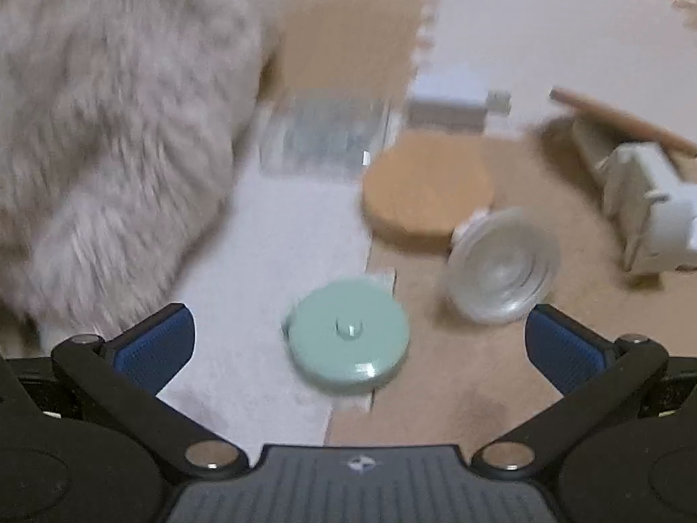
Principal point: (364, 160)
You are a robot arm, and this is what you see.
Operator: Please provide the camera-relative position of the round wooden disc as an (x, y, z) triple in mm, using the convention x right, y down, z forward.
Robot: 34, -3, 252
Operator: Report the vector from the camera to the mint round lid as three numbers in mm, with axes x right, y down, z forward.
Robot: -5, 58, 198
